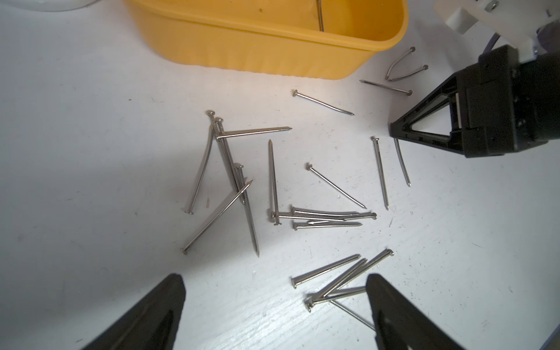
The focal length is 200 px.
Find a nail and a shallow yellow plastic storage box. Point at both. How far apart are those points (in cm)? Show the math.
Nail: at (294, 94), depth ≈ 20.3 cm
Shallow yellow plastic storage box: at (253, 35), depth ≈ 14.2 cm
Gap in the image plane ≈ 3.9 cm
Depth gap = 20.3 - 14.2 = 6.1 cm
Straight-line distance = √(gap in the image plane² + depth gap²) = √(3.9² + 6.1²) = 7.2 cm
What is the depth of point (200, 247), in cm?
15.6
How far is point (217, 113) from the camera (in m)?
0.179
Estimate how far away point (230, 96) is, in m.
0.186
